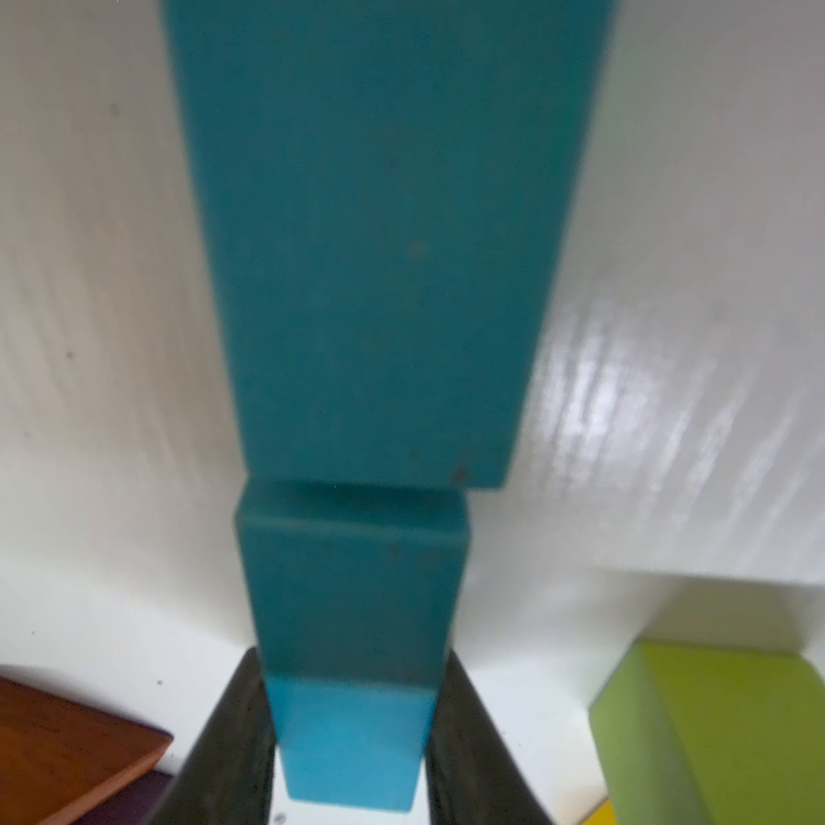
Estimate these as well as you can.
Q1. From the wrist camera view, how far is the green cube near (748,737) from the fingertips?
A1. 6.8 cm

